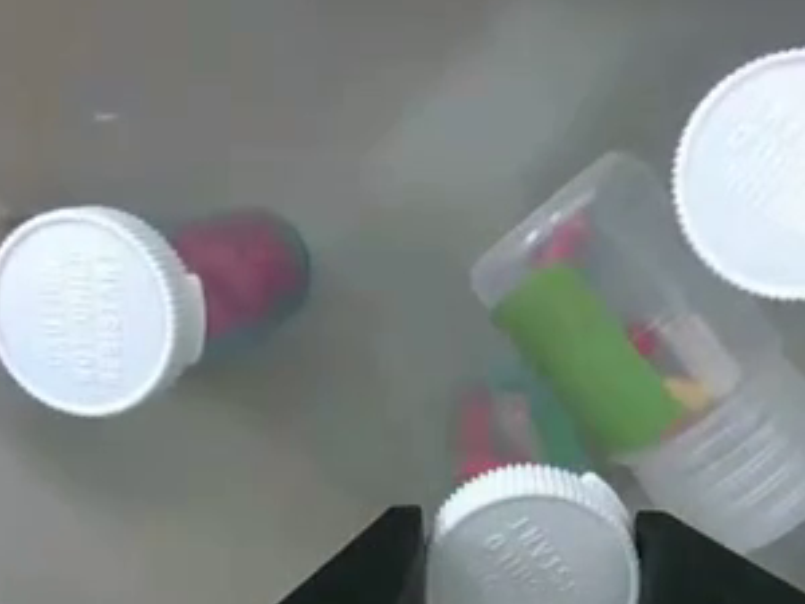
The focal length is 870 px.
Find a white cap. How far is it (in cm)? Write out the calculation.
Location: (97, 307)
Endpoints: (23, 223), (153, 391)
Apparent size = sqrt((153 - 23)^2 + (391 - 223)^2) = 212 px
Real size: about 2.7 cm
Depth = focal length * real size / apparent size = 870 * 2.7 / 212 = 11.1 cm
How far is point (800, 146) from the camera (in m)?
0.097
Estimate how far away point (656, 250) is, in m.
0.152
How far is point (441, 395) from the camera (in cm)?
17.4
